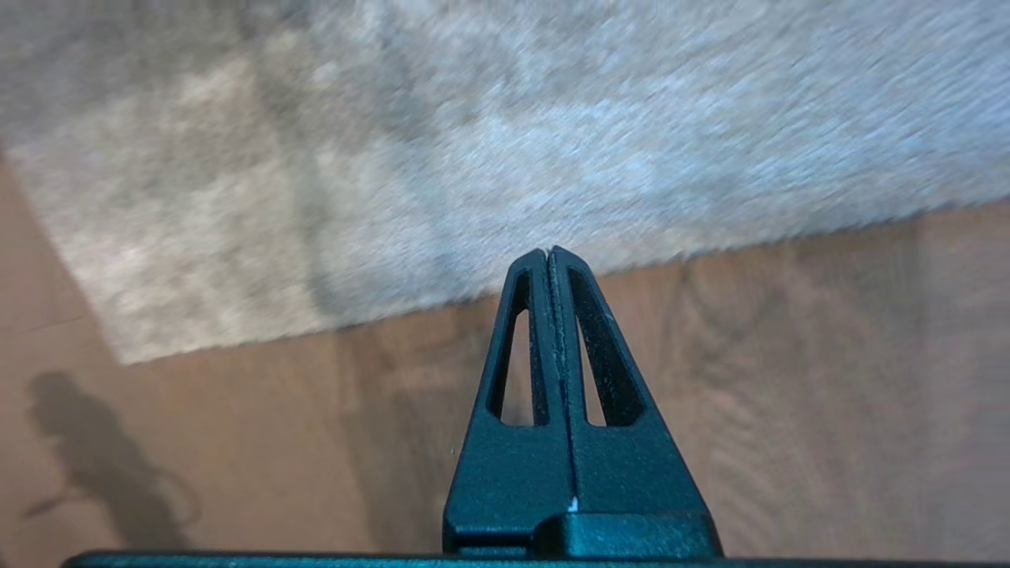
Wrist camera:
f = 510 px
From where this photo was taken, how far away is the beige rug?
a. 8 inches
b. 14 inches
b.
